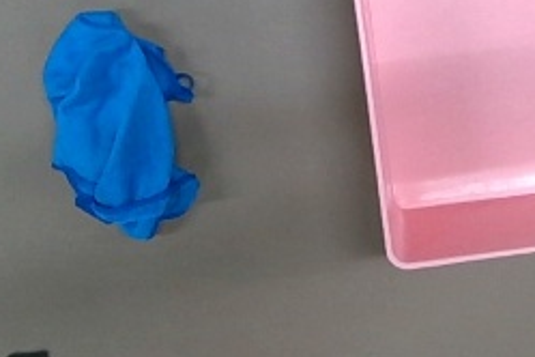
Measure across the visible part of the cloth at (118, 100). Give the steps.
Physical size ≈ 16.4 cm
Edge pixels: (113, 14), (127, 233)
Size in the image = √((127 - 113)² + (233 - 14)²) = 219 px
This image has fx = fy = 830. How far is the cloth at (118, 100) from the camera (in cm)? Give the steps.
Depth = focal length · physical size / size in the image = 830 · 16.4 / 219 = 62.2 cm
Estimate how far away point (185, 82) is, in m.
0.633
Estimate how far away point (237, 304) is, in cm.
66.1
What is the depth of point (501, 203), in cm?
64.0
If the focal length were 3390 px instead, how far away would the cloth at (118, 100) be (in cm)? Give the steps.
Depth = focal length · physical size / size in the image = 3390 · 16.4 / 219 = 253.9 cm
